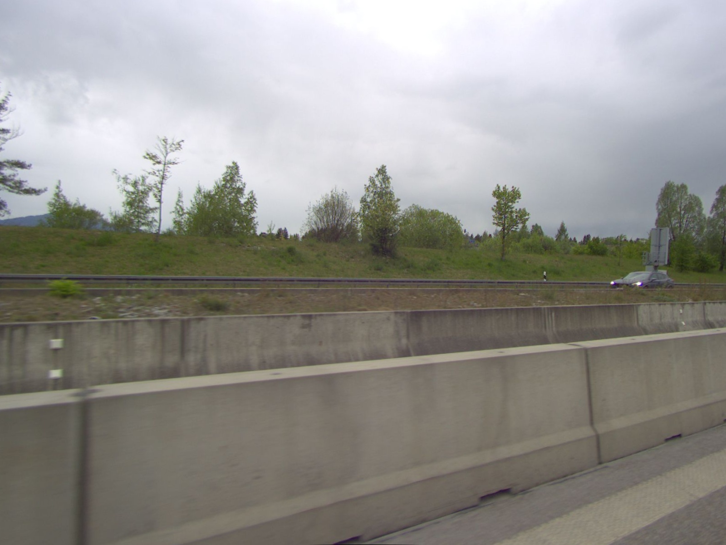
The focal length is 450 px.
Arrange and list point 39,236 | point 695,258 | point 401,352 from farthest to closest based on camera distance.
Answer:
point 695,258
point 39,236
point 401,352

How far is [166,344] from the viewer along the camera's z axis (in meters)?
5.49

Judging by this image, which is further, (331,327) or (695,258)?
(695,258)

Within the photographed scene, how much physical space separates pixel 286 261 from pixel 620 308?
20.5m

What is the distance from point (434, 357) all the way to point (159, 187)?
29.0 metres

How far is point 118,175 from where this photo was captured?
3216cm

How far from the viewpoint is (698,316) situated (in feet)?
41.5

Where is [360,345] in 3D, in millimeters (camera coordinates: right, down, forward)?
(-43, 1080, 6876)

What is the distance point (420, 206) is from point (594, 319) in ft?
144

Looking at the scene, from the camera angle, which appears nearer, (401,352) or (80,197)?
(401,352)

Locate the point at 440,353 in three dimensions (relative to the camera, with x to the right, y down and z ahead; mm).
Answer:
(1301, 1312, 7504)

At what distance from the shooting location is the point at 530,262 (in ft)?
143

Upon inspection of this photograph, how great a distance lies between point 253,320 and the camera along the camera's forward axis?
609 centimetres

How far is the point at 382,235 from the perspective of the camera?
1326 inches

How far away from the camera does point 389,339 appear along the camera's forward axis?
283 inches

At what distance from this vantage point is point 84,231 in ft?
81.7

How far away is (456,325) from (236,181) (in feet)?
102

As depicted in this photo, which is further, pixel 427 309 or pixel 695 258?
pixel 695 258

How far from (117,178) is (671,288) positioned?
33101mm

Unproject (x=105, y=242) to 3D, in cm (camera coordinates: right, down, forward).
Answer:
(-1366, -153, 2389)

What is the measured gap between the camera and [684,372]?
14.7 feet

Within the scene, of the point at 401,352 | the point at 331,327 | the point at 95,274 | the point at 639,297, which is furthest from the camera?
the point at 95,274

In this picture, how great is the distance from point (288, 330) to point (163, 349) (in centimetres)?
164
